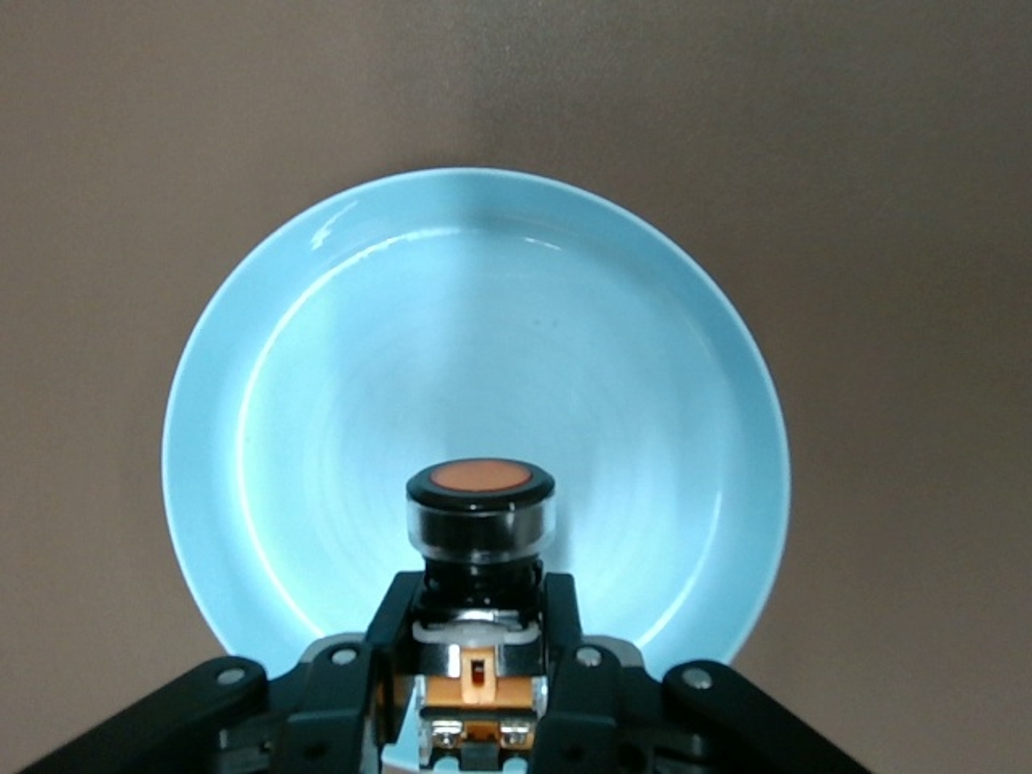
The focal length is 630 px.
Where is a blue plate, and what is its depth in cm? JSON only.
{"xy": [436, 315], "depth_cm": 18.9}
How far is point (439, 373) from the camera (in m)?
0.19
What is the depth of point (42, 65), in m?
0.19
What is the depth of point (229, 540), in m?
0.20
